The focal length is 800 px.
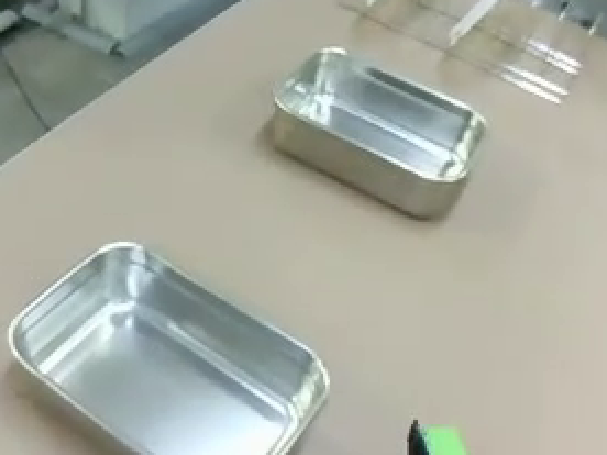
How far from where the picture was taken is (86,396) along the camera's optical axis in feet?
1.67

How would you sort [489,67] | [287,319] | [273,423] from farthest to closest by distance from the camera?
[489,67] > [287,319] > [273,423]

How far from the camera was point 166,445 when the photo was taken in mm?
498

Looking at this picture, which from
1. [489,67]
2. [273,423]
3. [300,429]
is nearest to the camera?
[300,429]

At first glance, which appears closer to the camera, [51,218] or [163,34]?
[51,218]

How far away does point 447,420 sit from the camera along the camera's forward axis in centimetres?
56.0

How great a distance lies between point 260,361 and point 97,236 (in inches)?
6.96

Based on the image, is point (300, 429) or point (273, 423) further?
point (273, 423)

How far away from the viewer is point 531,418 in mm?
578

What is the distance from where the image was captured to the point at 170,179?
0.68 meters

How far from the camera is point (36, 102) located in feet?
6.97

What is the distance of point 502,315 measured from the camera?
0.65 m

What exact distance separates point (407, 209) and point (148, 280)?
10.00 inches

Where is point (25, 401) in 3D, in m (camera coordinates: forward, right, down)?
(0.496, -0.181, 0.116)

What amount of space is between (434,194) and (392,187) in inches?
1.51

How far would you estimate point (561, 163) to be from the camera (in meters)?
0.82

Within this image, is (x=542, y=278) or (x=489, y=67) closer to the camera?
(x=542, y=278)

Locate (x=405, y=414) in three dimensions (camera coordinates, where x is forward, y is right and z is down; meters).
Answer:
(0.558, 0.075, 0.132)

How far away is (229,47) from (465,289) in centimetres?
37.5

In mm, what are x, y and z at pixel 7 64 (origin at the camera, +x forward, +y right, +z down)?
(2225, -869, -489)

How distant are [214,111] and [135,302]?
0.852 ft

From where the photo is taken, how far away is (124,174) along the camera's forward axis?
66.9 cm

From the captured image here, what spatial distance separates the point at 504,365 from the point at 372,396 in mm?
118
